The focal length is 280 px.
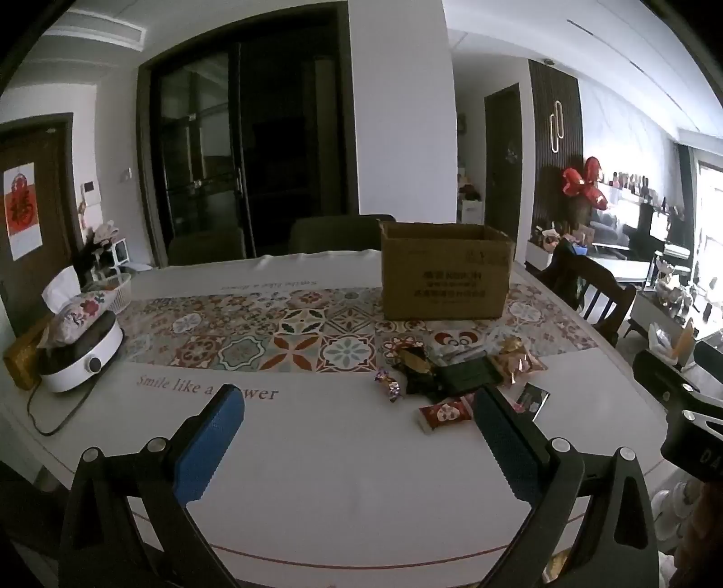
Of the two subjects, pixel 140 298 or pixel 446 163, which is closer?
pixel 140 298

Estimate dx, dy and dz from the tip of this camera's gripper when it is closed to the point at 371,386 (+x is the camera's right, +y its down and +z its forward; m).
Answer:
(0.018, 0.069, 0.228)

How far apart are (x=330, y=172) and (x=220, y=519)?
5.718 ft

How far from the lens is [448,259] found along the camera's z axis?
0.43 meters

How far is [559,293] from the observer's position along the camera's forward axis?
740 millimetres

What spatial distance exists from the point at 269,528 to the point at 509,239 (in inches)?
21.28

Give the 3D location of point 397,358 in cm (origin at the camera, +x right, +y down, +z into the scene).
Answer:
(5.8, 7.6, 40.5)

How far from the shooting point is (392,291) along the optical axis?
0.47m

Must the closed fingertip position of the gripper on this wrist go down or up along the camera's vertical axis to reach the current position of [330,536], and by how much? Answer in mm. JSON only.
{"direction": "down", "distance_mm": 167}

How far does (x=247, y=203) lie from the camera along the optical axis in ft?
5.36

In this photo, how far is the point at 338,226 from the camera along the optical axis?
91.5 cm

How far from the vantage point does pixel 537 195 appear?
213.6 centimetres

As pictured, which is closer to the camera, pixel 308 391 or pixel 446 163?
pixel 308 391

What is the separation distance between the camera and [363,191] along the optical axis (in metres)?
1.50

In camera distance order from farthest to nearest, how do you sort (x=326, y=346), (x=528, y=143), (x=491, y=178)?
(x=491, y=178), (x=528, y=143), (x=326, y=346)

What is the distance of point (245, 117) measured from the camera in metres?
1.37

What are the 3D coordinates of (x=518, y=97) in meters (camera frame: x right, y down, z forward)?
(1.665, -2.186, 1.895)

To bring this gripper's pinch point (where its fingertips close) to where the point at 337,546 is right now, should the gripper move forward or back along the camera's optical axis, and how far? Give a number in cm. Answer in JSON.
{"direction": "forward", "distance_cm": 4.3}

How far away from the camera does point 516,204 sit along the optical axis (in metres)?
2.54

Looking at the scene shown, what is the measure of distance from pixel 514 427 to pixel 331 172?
1.75m

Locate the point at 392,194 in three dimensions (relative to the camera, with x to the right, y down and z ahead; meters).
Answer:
(0.201, -0.654, 1.513)

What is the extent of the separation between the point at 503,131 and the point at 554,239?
1548 millimetres

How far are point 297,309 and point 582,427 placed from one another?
1.771 feet

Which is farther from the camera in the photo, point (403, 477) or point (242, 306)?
point (242, 306)

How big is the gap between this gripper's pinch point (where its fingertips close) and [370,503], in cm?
17.1

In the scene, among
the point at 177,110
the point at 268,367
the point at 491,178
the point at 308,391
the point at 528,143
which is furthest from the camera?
the point at 491,178

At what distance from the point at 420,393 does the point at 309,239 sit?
2.332 ft
